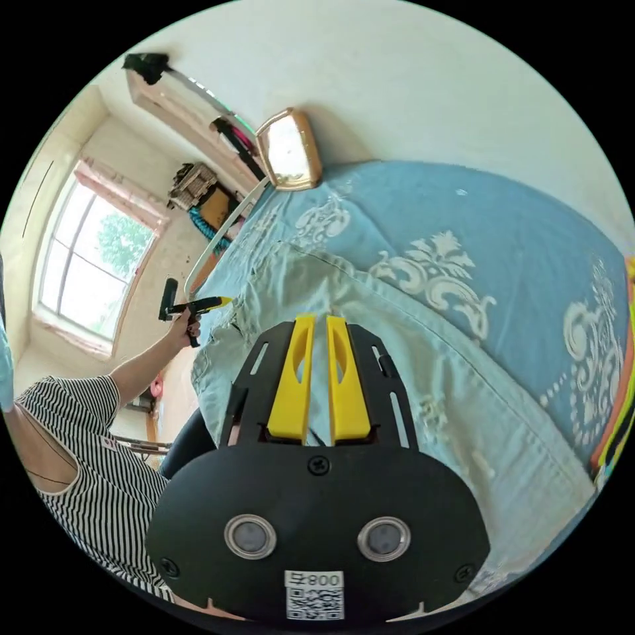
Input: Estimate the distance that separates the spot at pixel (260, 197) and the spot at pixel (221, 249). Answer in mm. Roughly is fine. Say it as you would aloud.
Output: one thousand six hundred eighty millimetres
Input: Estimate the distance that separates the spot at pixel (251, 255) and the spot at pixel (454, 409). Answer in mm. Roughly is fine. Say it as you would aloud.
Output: seven hundred fifty-four millimetres
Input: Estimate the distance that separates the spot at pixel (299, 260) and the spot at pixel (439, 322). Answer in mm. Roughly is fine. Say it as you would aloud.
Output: three hundred five millimetres
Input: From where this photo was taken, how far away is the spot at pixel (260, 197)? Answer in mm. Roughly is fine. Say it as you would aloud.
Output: eight hundred forty-one millimetres
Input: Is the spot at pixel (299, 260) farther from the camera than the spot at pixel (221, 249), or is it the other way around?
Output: the spot at pixel (221, 249)
